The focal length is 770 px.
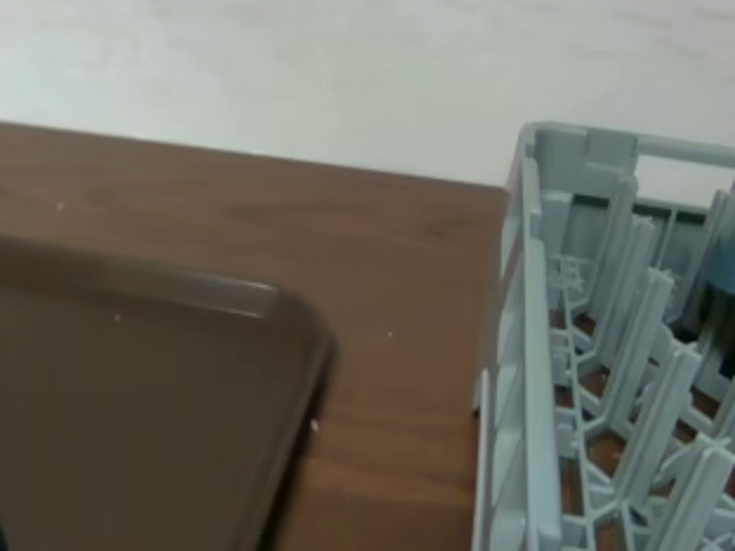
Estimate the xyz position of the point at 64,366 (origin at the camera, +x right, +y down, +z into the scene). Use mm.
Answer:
(-148, 45, 373)

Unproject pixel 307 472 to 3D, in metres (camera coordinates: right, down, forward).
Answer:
(-0.026, 0.086, 0.332)

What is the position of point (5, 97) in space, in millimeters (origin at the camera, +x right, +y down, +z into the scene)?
(-296, -146, 623)

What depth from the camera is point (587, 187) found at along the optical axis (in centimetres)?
46.2

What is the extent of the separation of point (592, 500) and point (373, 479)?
0.09 m

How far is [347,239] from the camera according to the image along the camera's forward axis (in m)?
0.52

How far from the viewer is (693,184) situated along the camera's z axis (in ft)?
1.56

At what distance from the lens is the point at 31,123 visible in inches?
24.82

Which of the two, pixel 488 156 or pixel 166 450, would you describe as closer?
pixel 166 450

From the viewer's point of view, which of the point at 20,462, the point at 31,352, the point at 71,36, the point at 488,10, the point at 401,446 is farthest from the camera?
the point at 71,36

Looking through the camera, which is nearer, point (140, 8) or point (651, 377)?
point (651, 377)

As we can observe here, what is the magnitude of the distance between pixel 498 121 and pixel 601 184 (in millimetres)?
149

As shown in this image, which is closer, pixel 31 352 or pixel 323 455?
pixel 323 455

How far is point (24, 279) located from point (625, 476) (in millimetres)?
334

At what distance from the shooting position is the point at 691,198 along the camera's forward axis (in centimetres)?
47.7

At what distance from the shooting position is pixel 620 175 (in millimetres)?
452

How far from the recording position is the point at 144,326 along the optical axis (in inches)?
16.08

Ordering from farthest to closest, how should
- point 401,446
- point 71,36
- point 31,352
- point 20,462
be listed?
point 71,36 → point 31,352 → point 401,446 → point 20,462

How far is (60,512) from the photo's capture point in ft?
0.98

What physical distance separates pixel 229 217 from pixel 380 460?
0.24m

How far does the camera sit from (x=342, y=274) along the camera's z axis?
0.48 m

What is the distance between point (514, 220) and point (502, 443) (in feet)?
0.47

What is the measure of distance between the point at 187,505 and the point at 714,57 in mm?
471
